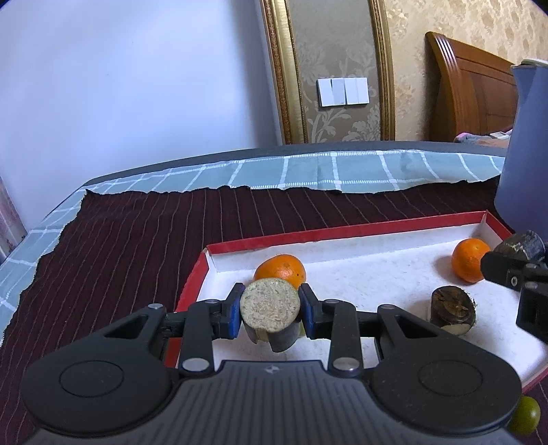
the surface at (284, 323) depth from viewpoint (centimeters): 11.5
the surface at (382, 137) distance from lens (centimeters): 81.3
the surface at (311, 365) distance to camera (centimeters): 6.0
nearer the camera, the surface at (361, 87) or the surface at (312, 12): surface at (312, 12)
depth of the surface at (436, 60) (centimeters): 70.2
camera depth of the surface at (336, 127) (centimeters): 77.2
